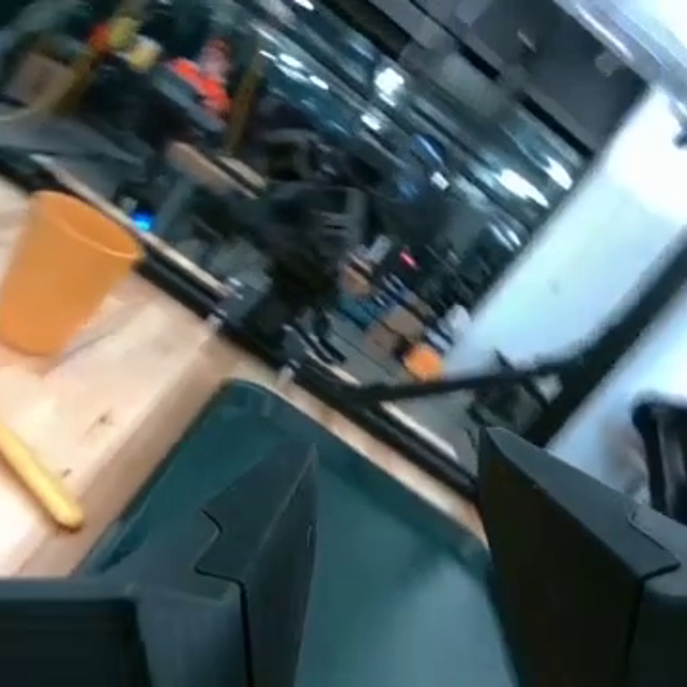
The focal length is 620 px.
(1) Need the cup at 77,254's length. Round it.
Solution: Somewhere around 0.11 metres.
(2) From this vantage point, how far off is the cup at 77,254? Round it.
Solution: Close to 0.42 metres.
